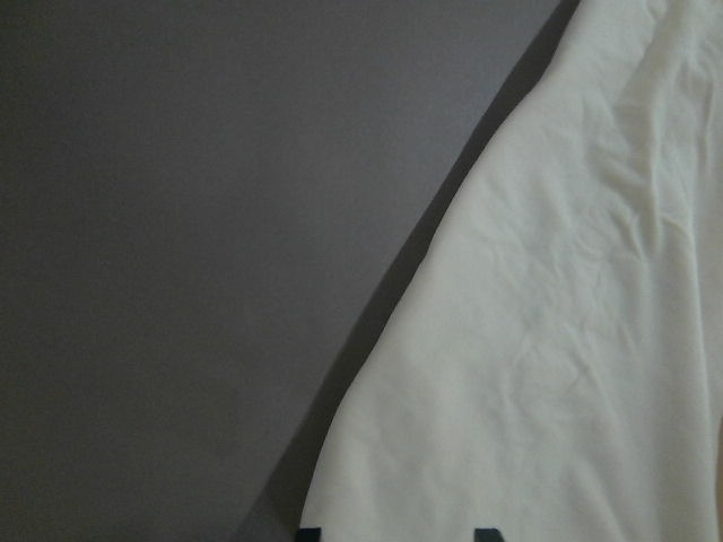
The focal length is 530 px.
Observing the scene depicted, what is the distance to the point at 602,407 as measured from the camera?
9.72 inches

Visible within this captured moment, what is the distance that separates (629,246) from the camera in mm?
265

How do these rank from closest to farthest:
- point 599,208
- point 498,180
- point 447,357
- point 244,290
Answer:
point 244,290 < point 447,357 < point 498,180 < point 599,208

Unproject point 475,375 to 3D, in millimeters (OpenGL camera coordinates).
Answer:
(47, -42, -218)

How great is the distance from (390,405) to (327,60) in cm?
13.6

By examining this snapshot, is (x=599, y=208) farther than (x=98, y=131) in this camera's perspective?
Yes

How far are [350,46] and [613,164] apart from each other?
14.5cm

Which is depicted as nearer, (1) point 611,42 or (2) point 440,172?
(2) point 440,172

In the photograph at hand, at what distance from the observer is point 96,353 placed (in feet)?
0.561

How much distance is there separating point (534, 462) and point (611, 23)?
0.222 m

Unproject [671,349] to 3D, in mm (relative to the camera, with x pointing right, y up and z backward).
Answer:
(160, -39, -271)

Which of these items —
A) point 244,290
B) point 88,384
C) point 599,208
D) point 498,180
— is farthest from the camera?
point 599,208

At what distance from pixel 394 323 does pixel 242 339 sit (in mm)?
59

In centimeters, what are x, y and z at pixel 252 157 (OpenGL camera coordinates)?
(-4.0, 4.3, -19.4)

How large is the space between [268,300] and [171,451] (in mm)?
61

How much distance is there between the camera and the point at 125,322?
17.5 cm

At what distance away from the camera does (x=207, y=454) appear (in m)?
0.185

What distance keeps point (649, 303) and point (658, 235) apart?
0.035 metres

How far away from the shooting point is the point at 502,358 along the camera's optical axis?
8.90 inches

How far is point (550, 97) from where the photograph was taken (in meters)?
0.252

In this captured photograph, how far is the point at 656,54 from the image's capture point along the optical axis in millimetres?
283

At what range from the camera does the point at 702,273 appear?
0.297m

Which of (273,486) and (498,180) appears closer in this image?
(273,486)
